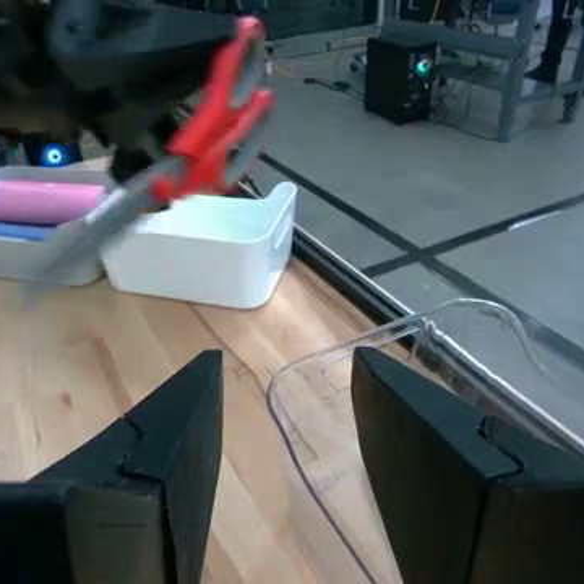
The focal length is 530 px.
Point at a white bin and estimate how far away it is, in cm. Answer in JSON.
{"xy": [203, 252], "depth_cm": 49.4}
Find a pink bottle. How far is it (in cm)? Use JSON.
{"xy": [21, 201], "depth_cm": 61.8}
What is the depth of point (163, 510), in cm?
5.7
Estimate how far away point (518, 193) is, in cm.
250.7
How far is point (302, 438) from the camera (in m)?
0.394
